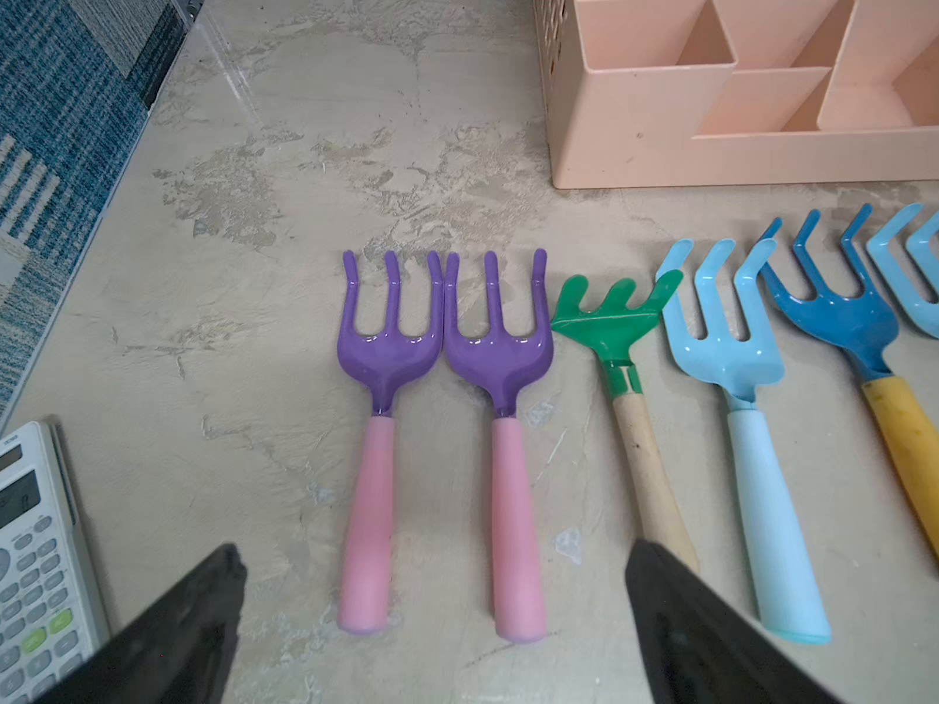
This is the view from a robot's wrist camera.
The in-plane displacement between the gripper axis and the calculator @ (14,607) amounts to 9 in to the left and 5 in down.
You point straight at the peach file organiser @ (695,91) after moving 6 in to the right and 4 in up.
The forward offset of the peach file organiser @ (695,91) from the gripper's fingertips along the gripper's pointing direction is 8 in.
With respect to the gripper tips, the lateral displacement of the light blue hand rake @ (738,365) is 7 in to the right.
